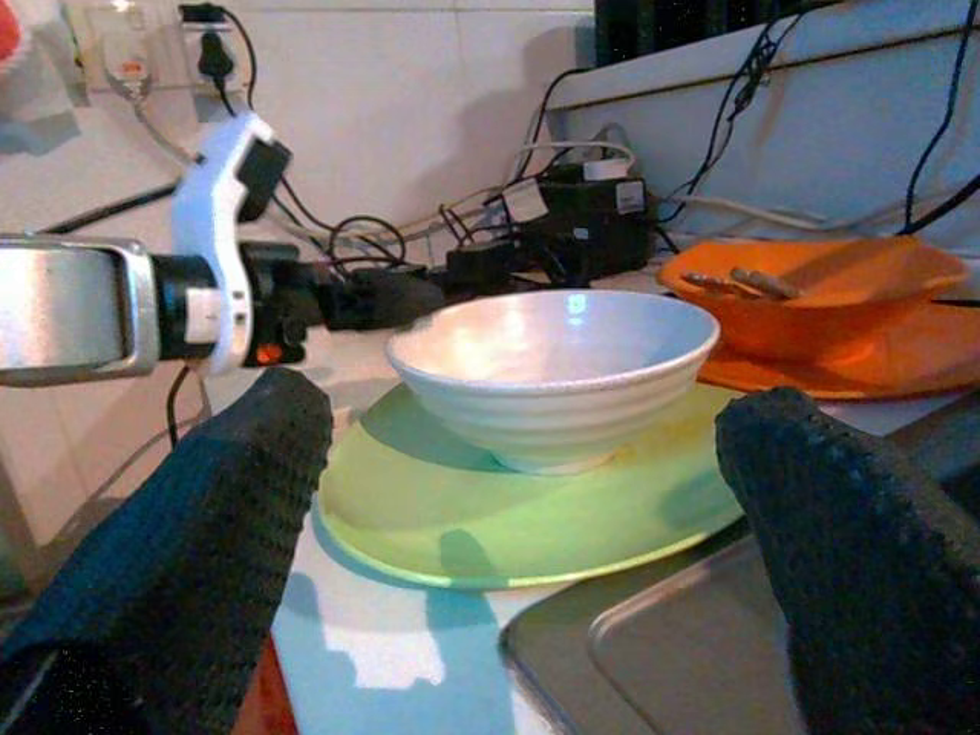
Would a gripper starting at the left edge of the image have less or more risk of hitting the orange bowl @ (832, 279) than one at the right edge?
less

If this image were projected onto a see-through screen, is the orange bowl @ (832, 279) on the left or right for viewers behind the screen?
left

